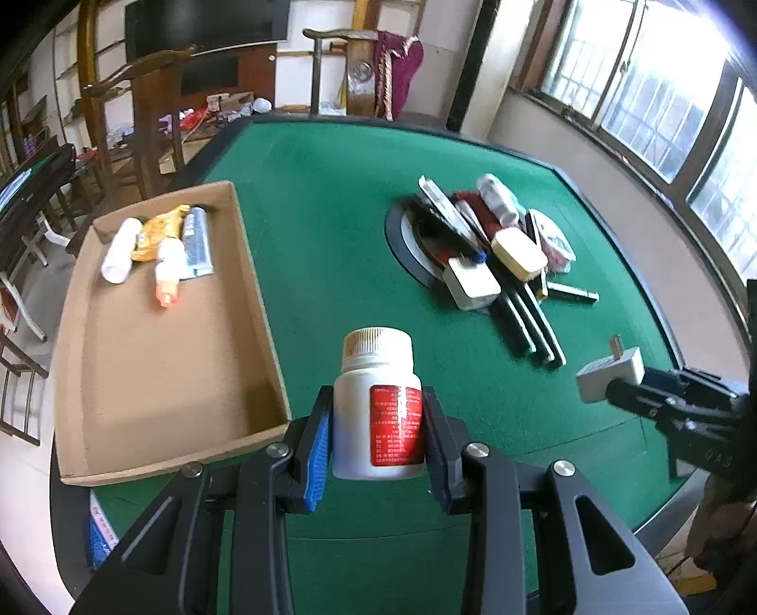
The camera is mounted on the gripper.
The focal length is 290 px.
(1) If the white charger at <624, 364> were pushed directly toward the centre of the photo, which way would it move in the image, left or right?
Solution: Left
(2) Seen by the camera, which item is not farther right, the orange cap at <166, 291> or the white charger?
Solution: The orange cap
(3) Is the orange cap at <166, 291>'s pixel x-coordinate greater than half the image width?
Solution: No
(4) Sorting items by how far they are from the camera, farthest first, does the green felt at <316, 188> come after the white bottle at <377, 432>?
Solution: No
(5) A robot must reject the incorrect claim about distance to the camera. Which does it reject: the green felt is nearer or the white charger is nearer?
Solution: The green felt is nearer
